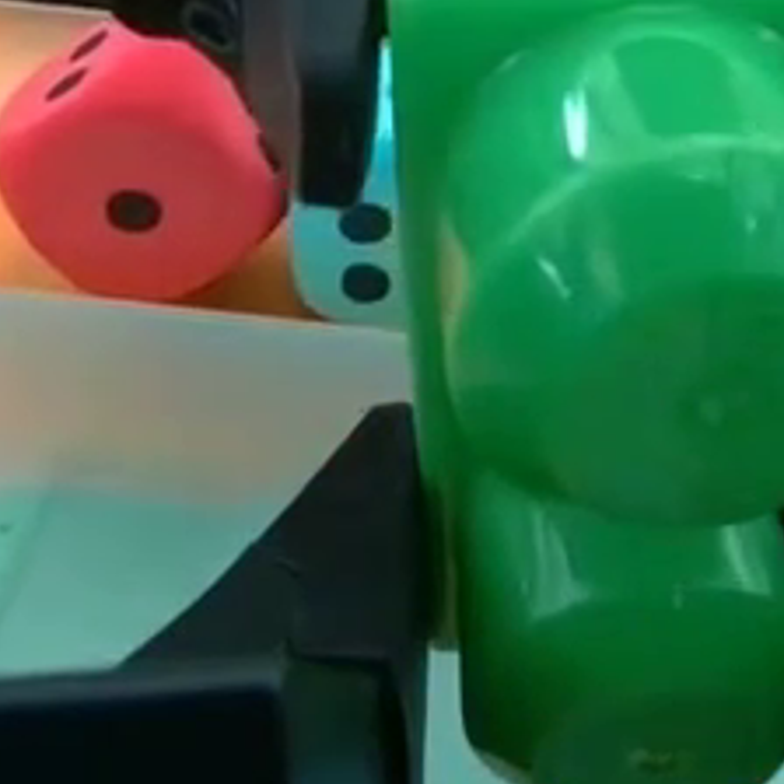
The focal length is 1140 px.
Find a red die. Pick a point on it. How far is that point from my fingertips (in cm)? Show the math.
Where the fingertips would meet: at (592, 464), depth ≈ 10.9 cm
Red die: at (138, 176), depth ≈ 35.9 cm
Forward = object depth − fingertip depth = 35.9 − 10.9 = 25.0 cm
Right of the fingertips ≈ -11.9 cm
Down from the fingertips ≈ -4.8 cm
Straight-line distance = √(forward² + right² + down²) = √(25.0² + (-11.9)² + (-4.8)²) = 28.1 cm
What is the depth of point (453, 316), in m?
0.073
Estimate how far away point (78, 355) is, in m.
0.310
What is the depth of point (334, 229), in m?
0.376
